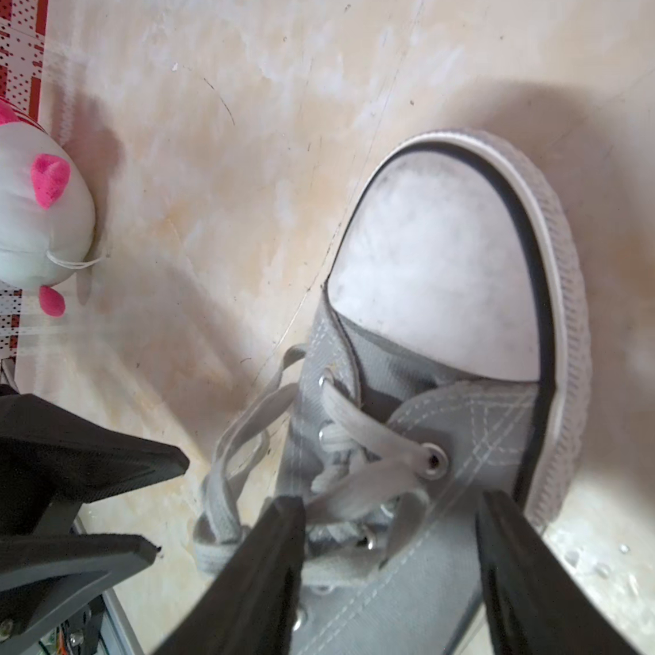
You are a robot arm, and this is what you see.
Question: If the grey canvas sneaker were stacked directly on top of the pink-striped plush toy, which way would the grey canvas sneaker have to shift sideways in the image: right or left? Format: JSON
Answer: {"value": "left"}

Question: From the middle of the image, which direction, left or right, should a sideways sweep go so that it meets the pink-striped plush toy on its way to the border? Format: JSON
Answer: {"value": "left"}

Question: If the photo were rotated a quarter turn counterclockwise, would the grey canvas sneaker end up nearer the top or bottom? Format: JSON
Answer: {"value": "top"}

Question: If you set aside whichever of the pink-striped plush toy and the grey canvas sneaker is farther from the camera, is the grey canvas sneaker what remains? Format: JSON
Answer: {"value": "yes"}

